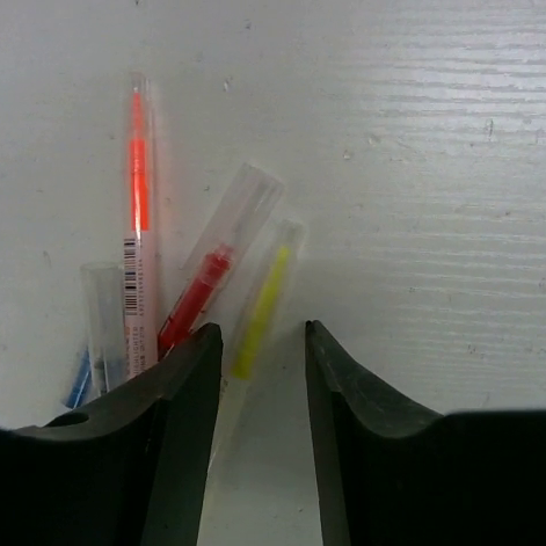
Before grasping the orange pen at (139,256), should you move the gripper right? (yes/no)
no
